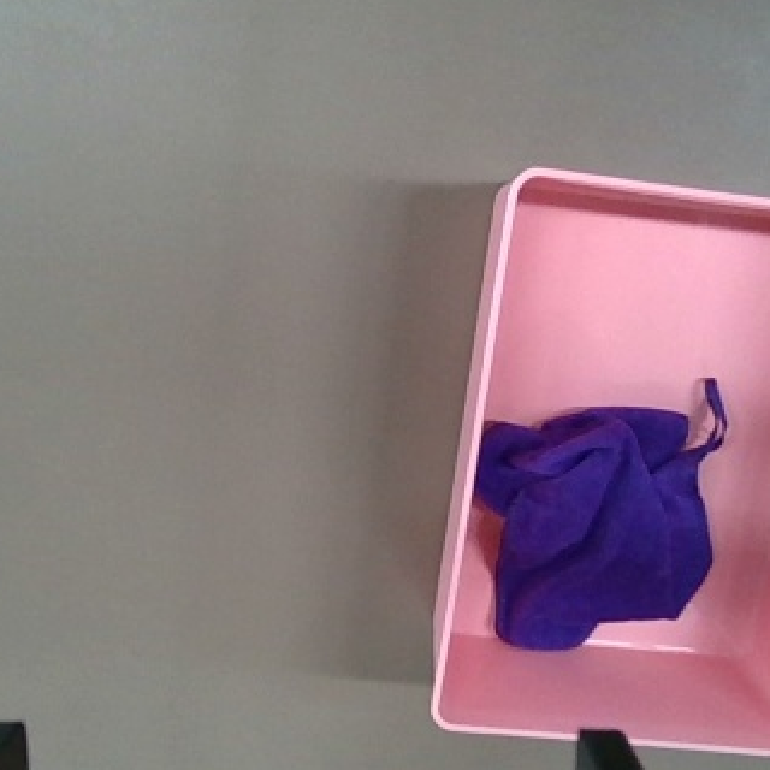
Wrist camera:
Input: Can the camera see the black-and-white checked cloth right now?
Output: no
